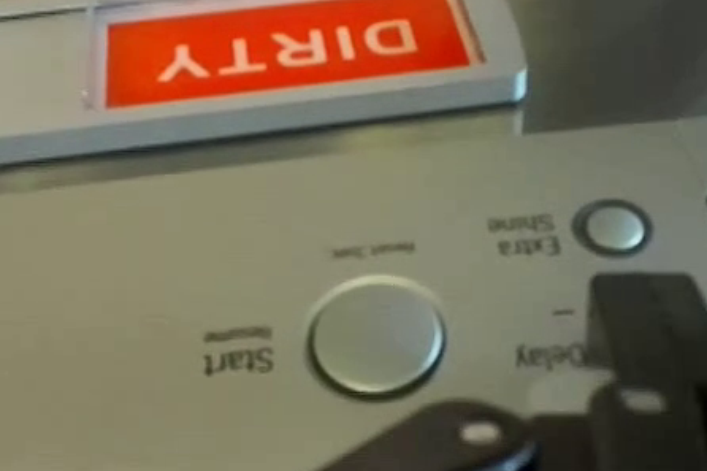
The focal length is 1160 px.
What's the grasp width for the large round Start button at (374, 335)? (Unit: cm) 2.2cm
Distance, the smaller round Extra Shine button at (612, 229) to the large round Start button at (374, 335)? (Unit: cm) 4.5cm
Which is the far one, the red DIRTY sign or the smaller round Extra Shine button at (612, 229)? the red DIRTY sign
